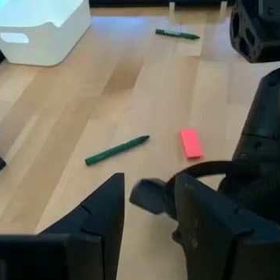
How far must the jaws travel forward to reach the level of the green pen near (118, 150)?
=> Around 20.7cm
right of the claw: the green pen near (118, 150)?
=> No
